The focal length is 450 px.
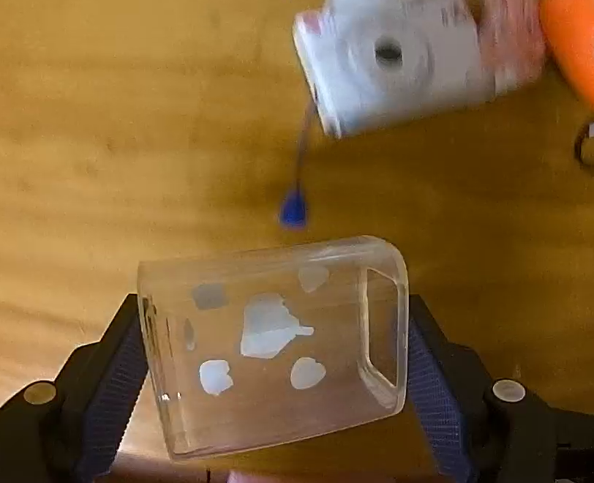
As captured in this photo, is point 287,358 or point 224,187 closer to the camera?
point 287,358

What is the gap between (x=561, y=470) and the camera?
0.229ft

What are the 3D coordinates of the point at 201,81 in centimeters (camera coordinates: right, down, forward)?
(-4.4, -7.3, 19.4)

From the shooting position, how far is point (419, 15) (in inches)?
7.24

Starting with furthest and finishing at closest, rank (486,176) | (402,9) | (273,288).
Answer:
1. (486,176)
2. (402,9)
3. (273,288)

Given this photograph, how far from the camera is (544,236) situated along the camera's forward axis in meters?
0.21

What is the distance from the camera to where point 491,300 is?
0.20 metres

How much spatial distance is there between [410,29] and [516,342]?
15.8cm

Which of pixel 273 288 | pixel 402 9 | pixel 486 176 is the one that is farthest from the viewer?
pixel 486 176

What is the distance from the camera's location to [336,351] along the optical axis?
0.12 meters

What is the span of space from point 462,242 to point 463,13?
110 millimetres

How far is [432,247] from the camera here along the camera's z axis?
0.654 feet

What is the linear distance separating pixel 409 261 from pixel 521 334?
73 mm

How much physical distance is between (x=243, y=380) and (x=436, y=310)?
0.377ft

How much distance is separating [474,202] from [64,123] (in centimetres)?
19.8

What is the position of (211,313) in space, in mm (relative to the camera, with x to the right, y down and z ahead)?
(-21, 18, 108)

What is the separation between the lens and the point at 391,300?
116 millimetres

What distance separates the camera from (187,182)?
190mm

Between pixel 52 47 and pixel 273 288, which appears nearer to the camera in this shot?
pixel 273 288

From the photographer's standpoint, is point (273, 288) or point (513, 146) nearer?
point (273, 288)

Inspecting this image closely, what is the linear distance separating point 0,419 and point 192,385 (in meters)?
0.05

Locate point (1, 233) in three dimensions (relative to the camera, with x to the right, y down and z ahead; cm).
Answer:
(-13.8, 0.0, 17.9)

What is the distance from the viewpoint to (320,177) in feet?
0.64
